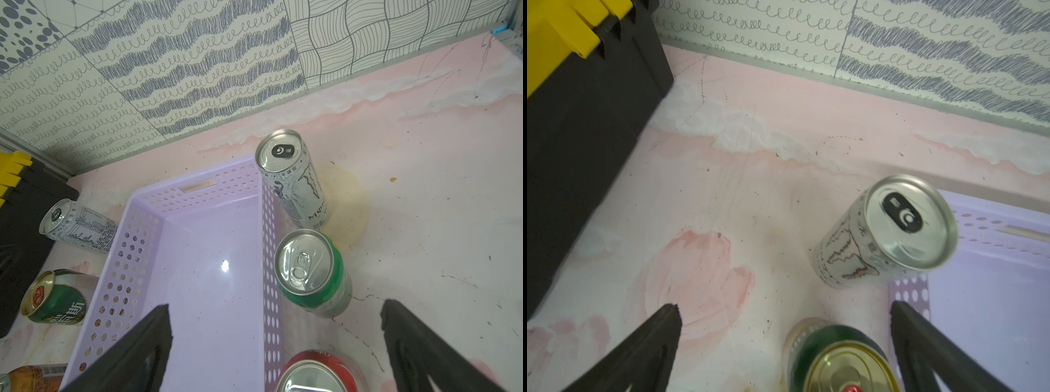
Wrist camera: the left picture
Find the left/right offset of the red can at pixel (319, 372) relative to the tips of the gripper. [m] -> That's 0.030 m to the right.
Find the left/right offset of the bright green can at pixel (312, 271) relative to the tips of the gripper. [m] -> That's 0.031 m to the right.
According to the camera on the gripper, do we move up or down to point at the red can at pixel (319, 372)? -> Down, in the image.
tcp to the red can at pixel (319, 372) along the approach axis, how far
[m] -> I'd say 0.025 m.
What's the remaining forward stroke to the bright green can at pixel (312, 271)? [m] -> The bright green can at pixel (312, 271): 0.082 m.
